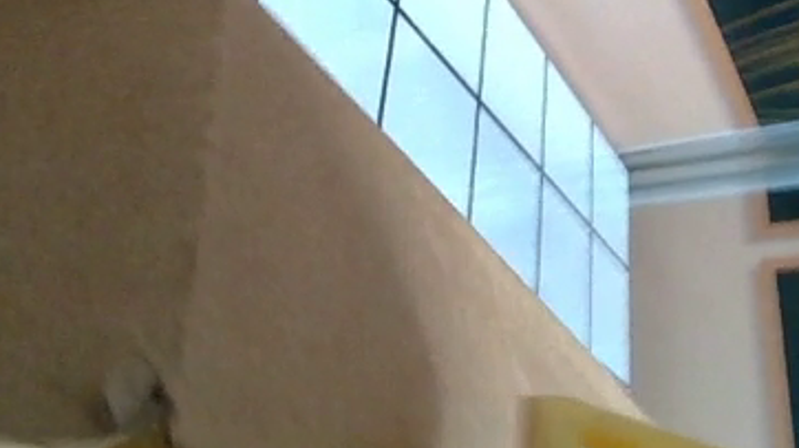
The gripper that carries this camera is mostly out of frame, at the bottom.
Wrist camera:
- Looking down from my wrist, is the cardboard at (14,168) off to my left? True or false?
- True.
